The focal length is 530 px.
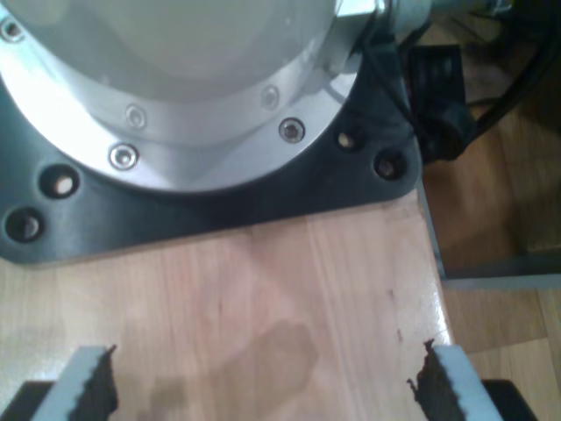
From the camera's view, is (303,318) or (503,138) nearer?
(303,318)

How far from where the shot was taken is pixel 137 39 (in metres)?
0.079

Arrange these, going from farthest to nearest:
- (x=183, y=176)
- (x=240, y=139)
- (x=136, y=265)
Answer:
(x=136, y=265) → (x=183, y=176) → (x=240, y=139)

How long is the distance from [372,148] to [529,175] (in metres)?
0.989

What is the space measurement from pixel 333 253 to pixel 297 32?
0.362ft

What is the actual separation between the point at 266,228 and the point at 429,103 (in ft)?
0.248

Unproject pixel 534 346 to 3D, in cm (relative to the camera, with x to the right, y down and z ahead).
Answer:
(45.1, 23.5, 96.3)

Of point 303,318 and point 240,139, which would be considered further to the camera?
point 303,318

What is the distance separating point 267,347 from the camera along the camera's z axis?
0.183 meters

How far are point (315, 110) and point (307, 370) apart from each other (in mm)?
88

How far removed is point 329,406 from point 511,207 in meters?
0.975

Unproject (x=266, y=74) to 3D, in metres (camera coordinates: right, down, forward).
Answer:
(-0.003, -0.026, 0.100)

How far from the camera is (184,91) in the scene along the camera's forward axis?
0.099 meters

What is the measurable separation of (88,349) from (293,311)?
80 mm

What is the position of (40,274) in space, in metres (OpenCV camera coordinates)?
(-0.079, 0.020, 0.177)

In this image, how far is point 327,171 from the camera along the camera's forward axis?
0.180 metres

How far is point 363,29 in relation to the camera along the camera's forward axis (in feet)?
0.454

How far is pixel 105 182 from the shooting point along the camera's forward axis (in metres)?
0.164

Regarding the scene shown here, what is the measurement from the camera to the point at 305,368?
0.184 metres

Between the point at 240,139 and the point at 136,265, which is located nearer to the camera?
the point at 240,139

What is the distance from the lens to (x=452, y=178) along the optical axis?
3.435ft

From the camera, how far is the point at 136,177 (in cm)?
16.2

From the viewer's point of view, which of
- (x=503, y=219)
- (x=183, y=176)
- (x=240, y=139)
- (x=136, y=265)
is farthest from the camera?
(x=503, y=219)
